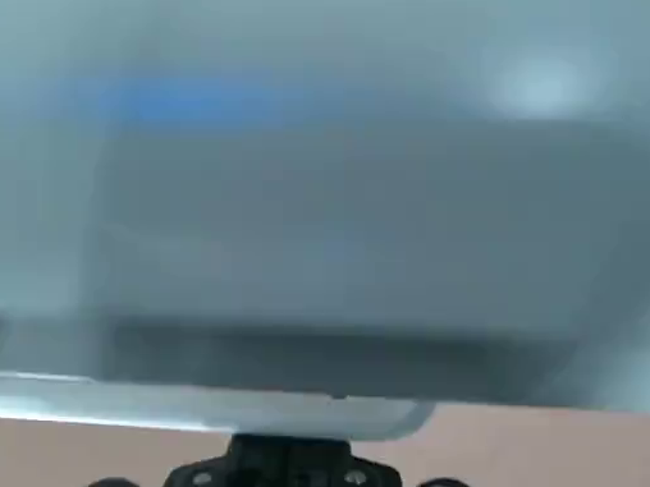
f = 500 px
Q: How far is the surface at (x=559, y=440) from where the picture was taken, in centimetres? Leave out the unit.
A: 38.6
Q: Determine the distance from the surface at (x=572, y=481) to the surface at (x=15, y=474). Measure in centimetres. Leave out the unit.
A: 49.4
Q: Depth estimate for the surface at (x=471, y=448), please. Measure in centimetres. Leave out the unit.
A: 39.5
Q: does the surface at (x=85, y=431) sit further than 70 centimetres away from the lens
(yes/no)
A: No
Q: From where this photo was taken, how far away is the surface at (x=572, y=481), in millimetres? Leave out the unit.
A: 388
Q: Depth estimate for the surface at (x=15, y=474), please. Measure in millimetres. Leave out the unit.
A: 450
